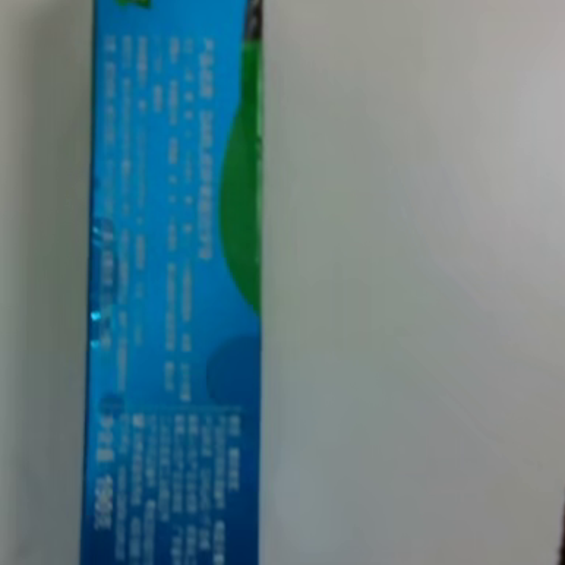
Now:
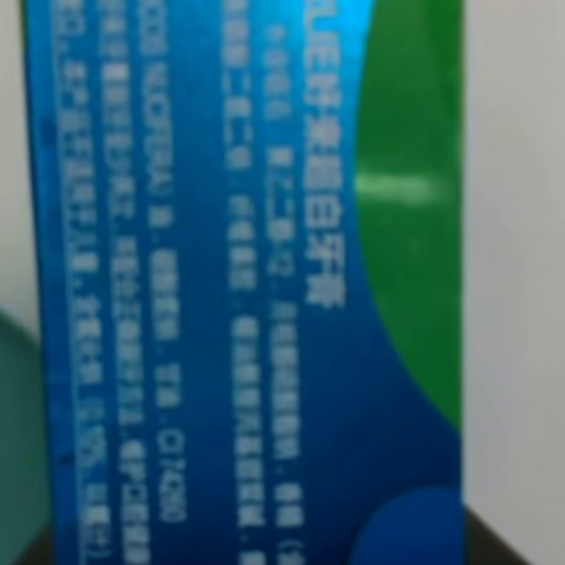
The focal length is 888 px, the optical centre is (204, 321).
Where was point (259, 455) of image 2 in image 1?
moved
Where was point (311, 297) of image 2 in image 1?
moved
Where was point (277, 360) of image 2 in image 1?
moved
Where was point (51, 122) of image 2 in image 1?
moved
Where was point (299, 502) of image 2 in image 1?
moved
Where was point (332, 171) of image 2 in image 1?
moved
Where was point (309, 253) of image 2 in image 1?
moved
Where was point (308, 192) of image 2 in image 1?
moved
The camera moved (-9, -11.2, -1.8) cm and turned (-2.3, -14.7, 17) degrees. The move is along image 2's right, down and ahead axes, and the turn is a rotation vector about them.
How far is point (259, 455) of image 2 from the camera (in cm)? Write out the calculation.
Match in image 1: it moved, so can't triangulate
Estimated depth ≈ 8.4 cm
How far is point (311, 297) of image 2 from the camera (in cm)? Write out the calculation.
Match in image 1: it moved, so can't triangulate
Estimated depth ≈ 8.2 cm
